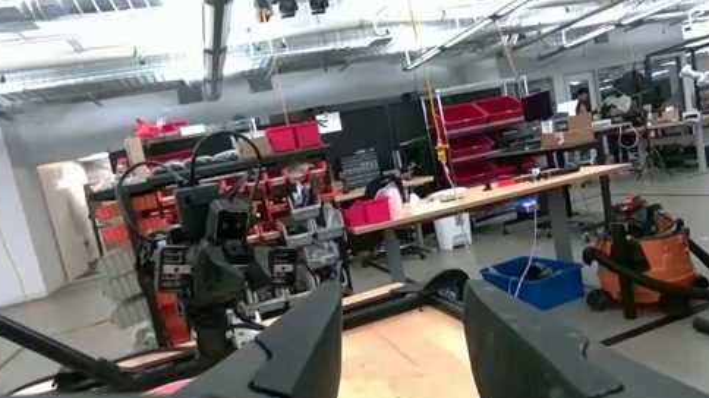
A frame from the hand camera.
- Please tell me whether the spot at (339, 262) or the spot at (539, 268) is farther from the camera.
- The spot at (539, 268).
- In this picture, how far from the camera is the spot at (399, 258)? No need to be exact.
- 2.7 metres.
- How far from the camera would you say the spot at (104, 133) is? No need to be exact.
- 4.9 metres.
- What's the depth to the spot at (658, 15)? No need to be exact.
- 5.2 metres.
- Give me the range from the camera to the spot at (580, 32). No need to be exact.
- 5.3 metres.
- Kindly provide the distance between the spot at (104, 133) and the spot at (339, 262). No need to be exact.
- 3.7 metres.
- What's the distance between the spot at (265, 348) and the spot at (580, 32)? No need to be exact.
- 6.1 metres.
